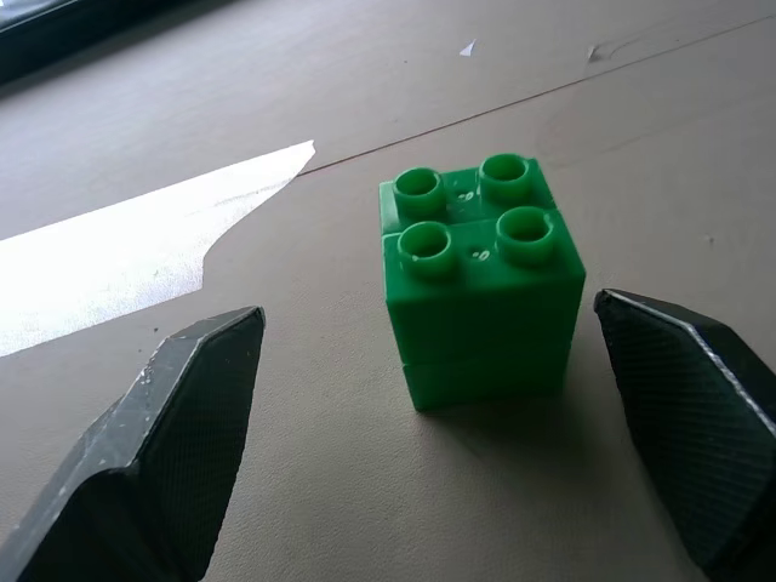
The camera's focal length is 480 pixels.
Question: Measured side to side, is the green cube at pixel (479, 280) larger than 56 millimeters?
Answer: No

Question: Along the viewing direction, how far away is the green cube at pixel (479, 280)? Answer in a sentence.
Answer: From where the picture was taken, the green cube at pixel (479, 280) is about 79 millimeters away.

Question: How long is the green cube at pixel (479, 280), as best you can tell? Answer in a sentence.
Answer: The longest side of the green cube at pixel (479, 280) is approximately 48 millimeters.

